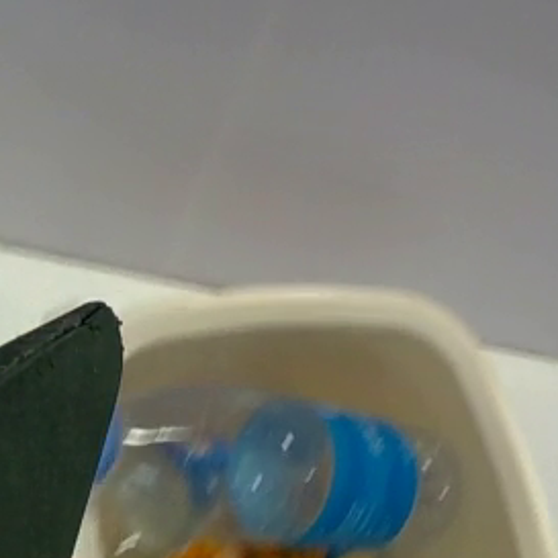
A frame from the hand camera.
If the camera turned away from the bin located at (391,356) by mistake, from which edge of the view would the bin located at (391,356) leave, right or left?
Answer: Right
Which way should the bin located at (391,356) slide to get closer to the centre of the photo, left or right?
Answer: Left
